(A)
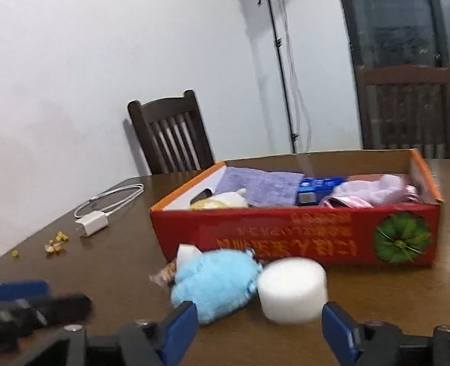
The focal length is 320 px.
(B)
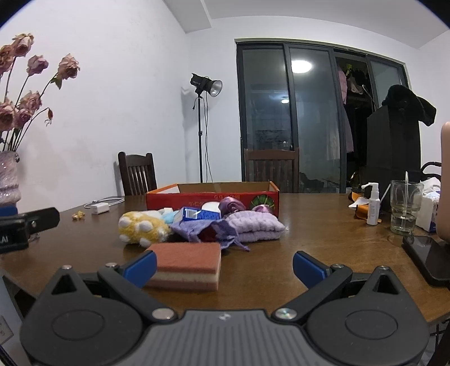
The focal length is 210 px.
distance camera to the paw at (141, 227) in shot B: 323 millimetres
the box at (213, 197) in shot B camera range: 472 millimetres
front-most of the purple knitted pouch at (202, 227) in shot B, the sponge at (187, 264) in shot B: The sponge
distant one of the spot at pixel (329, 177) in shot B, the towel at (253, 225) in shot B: The spot at pixel (329, 177) in shot B
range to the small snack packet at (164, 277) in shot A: 346 millimetres
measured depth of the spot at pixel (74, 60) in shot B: 379 millimetres
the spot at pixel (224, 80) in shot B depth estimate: 1980 millimetres
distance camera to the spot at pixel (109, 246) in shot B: 342 millimetres
